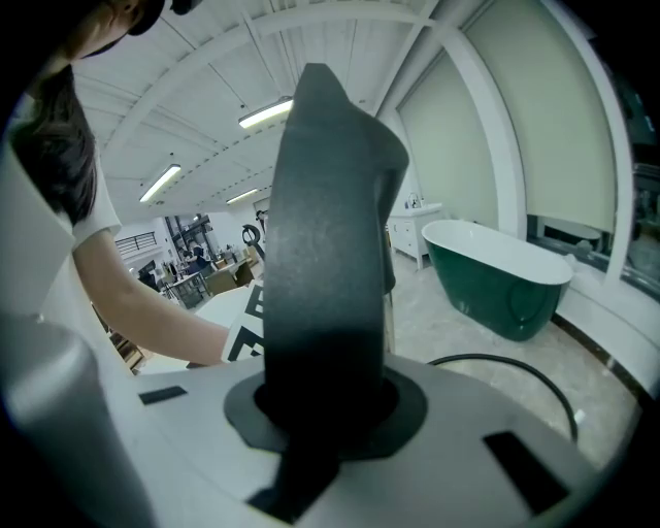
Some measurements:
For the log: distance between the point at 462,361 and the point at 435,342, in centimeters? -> Around 23.4cm.
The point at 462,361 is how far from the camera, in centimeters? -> Somewhere near 71.0cm.
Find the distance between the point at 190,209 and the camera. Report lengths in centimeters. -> 378.8cm from the camera.
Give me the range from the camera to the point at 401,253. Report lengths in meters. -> About 2.627m.
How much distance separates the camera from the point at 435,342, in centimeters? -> Maybe 92.7cm.
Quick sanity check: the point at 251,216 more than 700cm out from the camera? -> no
